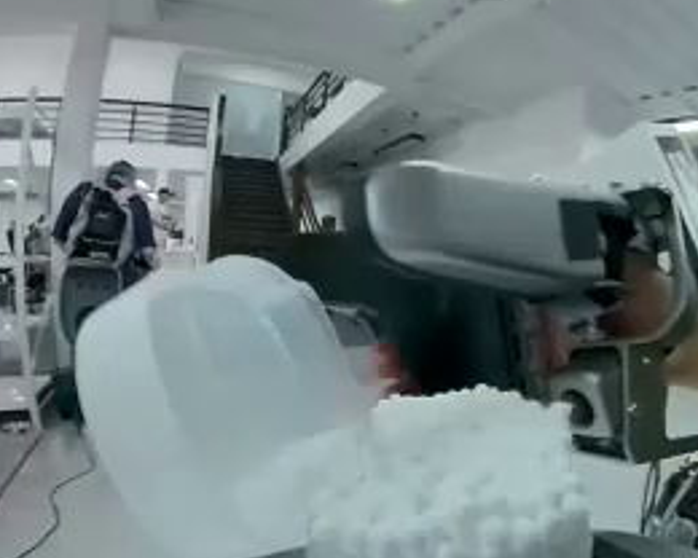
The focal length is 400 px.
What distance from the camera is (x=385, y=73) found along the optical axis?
3.338 metres

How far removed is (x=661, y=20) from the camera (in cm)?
192.2

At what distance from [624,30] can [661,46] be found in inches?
13.14

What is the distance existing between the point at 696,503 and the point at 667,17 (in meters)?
2.808

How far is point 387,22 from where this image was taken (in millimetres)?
2862

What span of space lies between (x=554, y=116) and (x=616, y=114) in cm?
57.6

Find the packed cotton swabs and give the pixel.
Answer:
[452,465]

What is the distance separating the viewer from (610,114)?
303.1 centimetres

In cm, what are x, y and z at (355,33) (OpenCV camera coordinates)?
(-2.8, -193.5, 308.8)

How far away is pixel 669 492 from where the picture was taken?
1099mm

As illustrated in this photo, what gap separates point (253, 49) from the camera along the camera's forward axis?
119.21 inches

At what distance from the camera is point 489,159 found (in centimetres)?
400.6

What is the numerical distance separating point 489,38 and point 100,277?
9.775ft

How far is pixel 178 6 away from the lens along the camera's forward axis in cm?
274.8

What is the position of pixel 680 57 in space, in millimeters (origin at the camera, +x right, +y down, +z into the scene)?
(2267, -1761, 2197)
